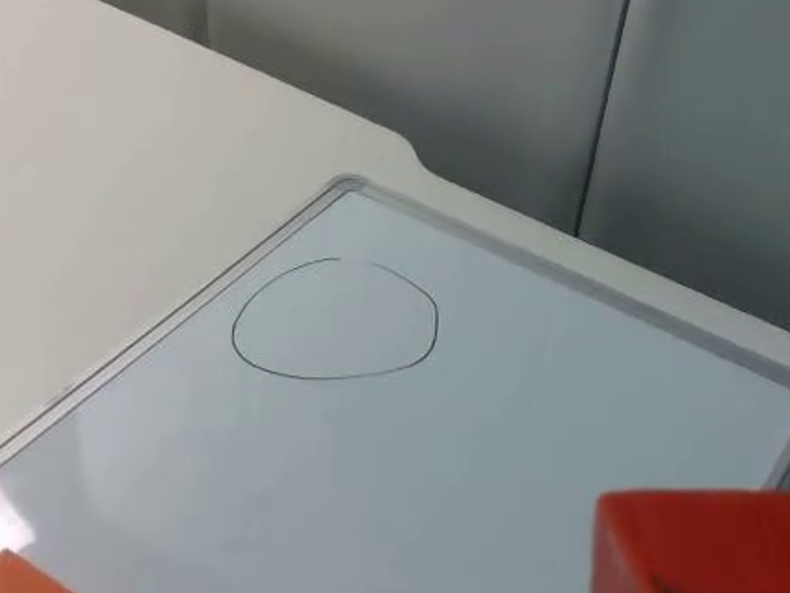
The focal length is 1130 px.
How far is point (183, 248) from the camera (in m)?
0.79
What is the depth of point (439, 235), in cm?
81.8
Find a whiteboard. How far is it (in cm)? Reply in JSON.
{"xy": [316, 515], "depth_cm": 63.0}
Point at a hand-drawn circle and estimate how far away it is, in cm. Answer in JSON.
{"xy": [333, 320], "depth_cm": 74.2}
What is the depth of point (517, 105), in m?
0.89
